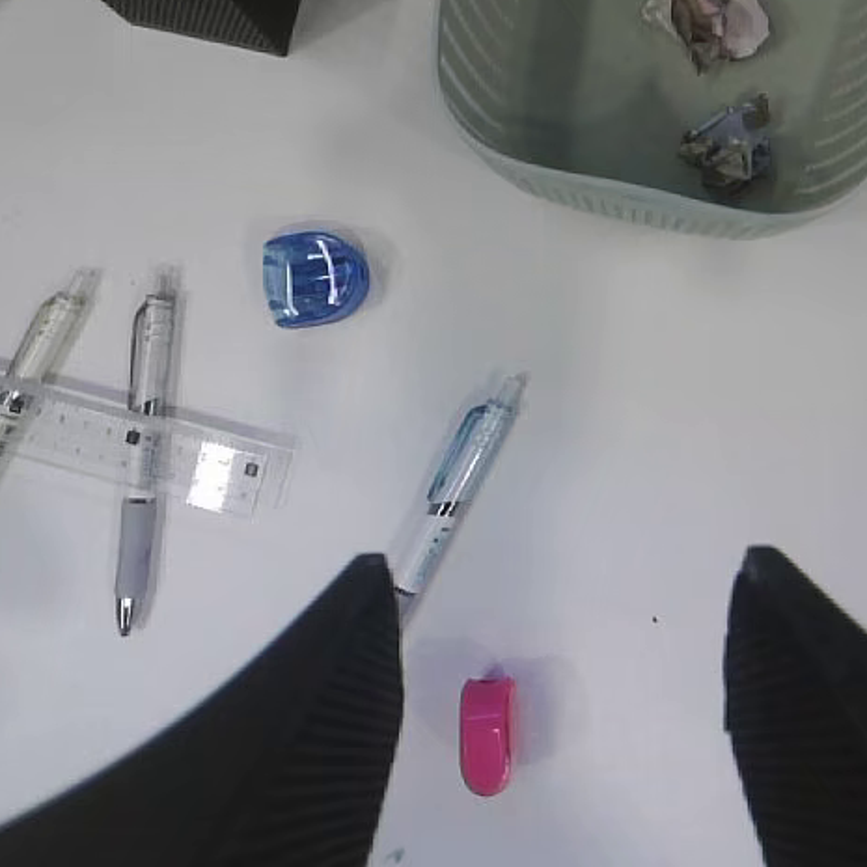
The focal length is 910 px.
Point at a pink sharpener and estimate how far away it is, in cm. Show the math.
Location: (489, 700)
Edges: (459, 735), (513, 736)
Span in the image = √((513 − 459)² + (736 − 735)²) = 54 px
Physical span ≈ 2.0 cm
Distance = focal length × physical span / span in the image = 910 × 2.0 / 54 = 33.7 cm
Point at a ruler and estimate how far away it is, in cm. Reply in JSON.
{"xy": [219, 467], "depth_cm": 38.0}
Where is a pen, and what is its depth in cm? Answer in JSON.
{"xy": [489, 420], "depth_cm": 36.9}
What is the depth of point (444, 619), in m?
0.374
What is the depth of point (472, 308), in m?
0.381
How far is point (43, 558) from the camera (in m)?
0.383
